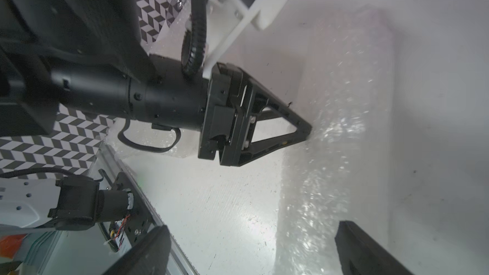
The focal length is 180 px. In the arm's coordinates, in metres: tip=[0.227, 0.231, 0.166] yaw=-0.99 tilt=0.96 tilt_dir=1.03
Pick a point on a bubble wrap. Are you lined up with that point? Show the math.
Bubble wrap: pixel (361, 48)
Spot straight below the gripper: (306, 218)
Gap right in the picture ≈ 0.086 m
Gap up in the picture ≈ 0.162 m
Picture right, in the arm's axes = (cos(yaw), sin(yaw)) = (cos(-0.99), sin(-0.99)) = (0.549, -0.836)
Picture up, in the arm's axes = (-sin(yaw), cos(yaw)) = (0.836, 0.549)
Move = gap right × picture right + gap up × picture up = 0.086 × (0.549, -0.836) + 0.162 × (0.836, 0.549) = (0.183, 0.017) m
Target = tip + move = (0.227, 0.231) + (0.183, 0.017) = (0.410, 0.248) m
Distance to move = √(0.183² + 0.017²) = 0.184 m
Lined up (within 0.02 m)? 0.184 ≥ 0.02, so no
